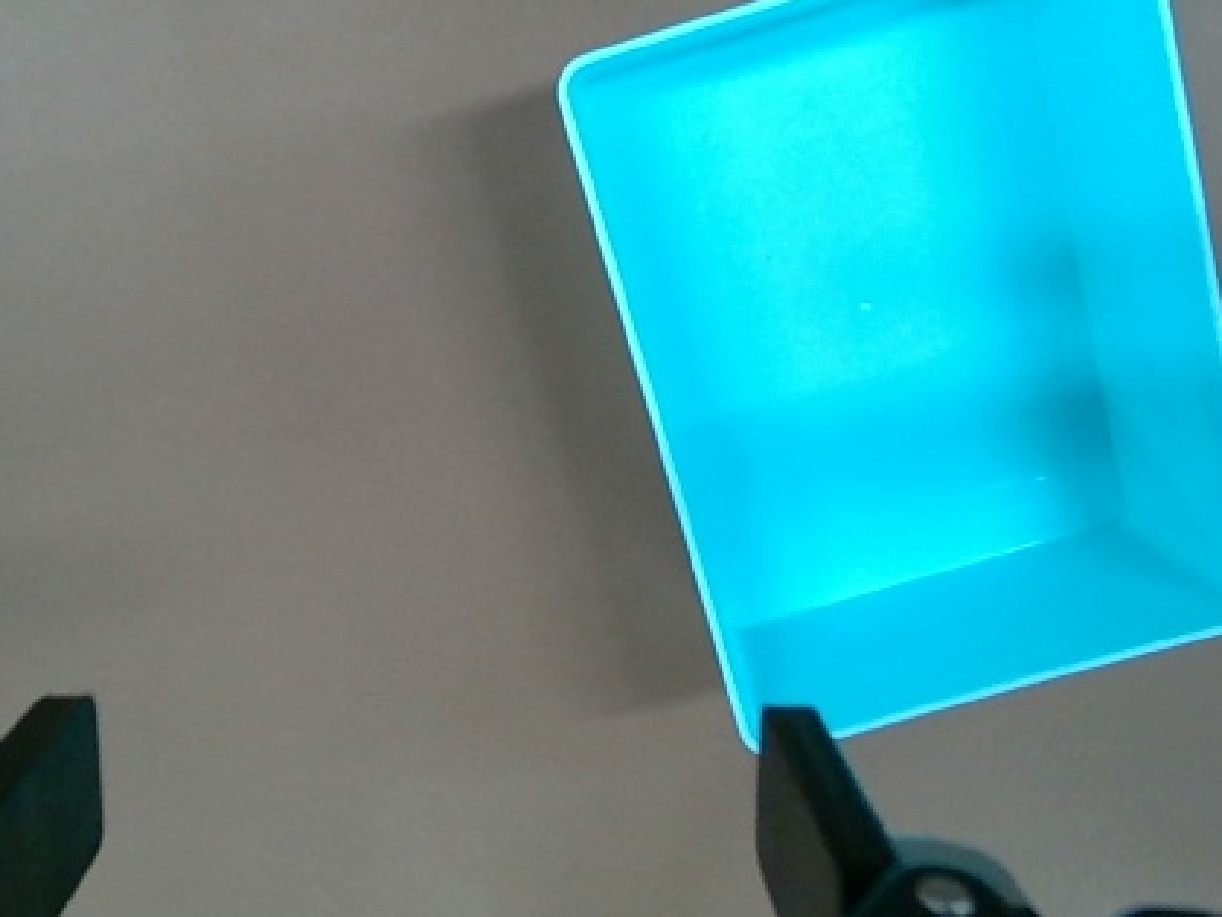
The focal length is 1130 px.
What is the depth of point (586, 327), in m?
0.57
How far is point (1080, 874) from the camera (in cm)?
62.9
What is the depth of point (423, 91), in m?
0.54
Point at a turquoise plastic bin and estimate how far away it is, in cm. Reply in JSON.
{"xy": [897, 199], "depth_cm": 55.4}
